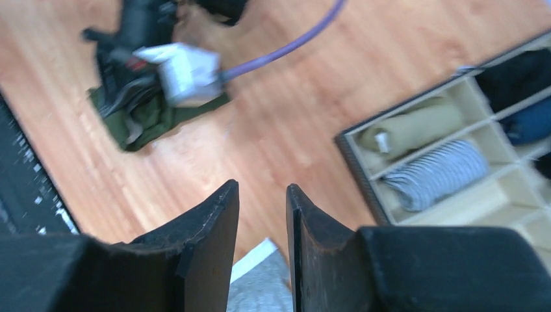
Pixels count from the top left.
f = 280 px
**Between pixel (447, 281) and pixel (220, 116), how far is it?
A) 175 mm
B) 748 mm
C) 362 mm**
C

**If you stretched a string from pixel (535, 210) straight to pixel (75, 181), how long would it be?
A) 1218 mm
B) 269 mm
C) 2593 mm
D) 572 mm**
D

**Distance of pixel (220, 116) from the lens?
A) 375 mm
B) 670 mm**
A

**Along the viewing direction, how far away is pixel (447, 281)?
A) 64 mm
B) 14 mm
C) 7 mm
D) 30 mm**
D

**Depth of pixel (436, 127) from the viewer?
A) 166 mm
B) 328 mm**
B

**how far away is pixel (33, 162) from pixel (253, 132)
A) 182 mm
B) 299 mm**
B

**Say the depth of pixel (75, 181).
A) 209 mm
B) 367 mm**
B

